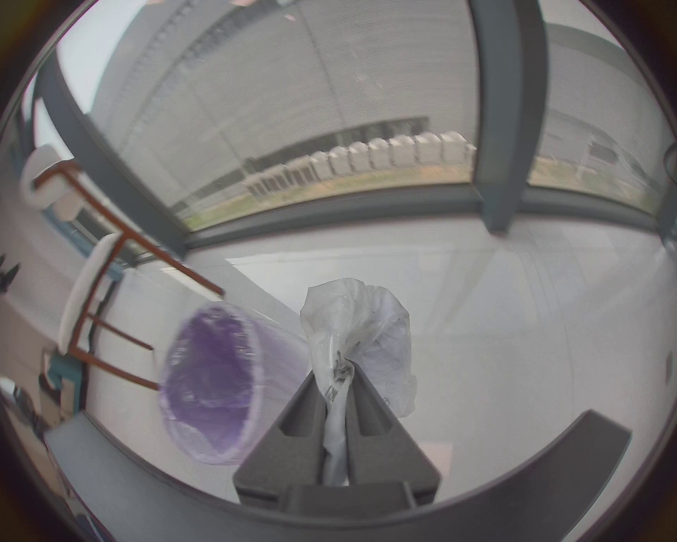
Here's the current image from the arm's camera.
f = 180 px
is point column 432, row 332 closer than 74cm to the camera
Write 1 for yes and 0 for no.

1

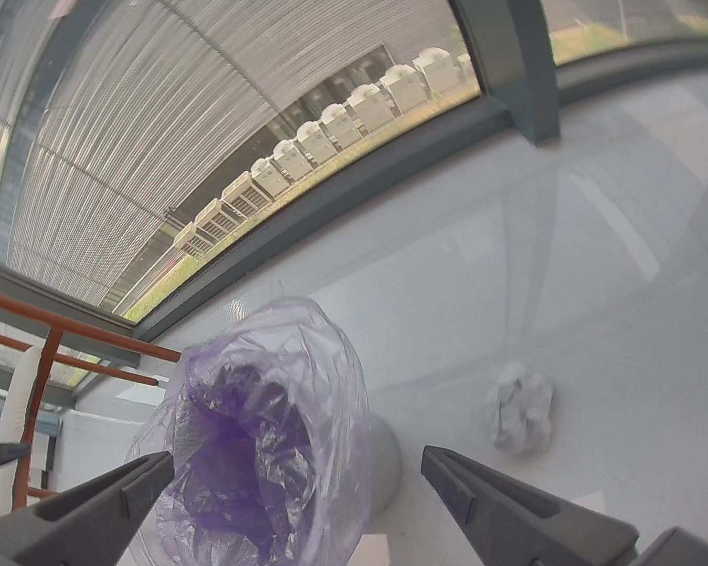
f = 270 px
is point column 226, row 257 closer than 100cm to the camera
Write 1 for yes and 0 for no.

1

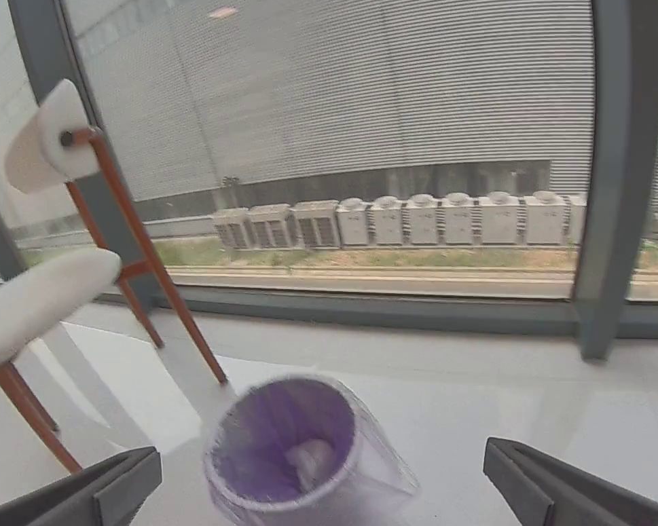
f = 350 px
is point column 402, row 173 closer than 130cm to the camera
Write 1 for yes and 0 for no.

1

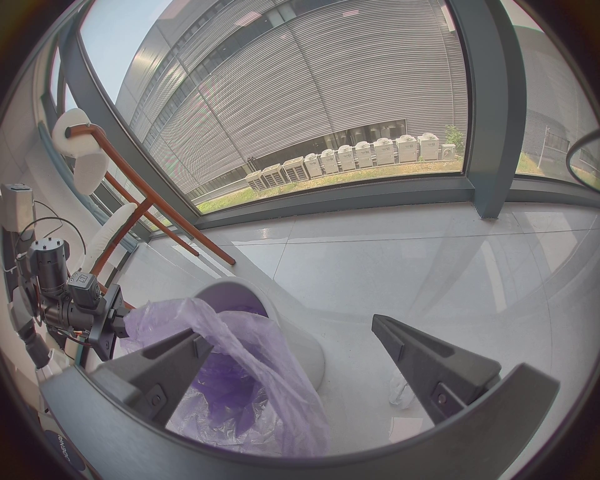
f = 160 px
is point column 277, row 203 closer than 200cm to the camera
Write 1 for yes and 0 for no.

1

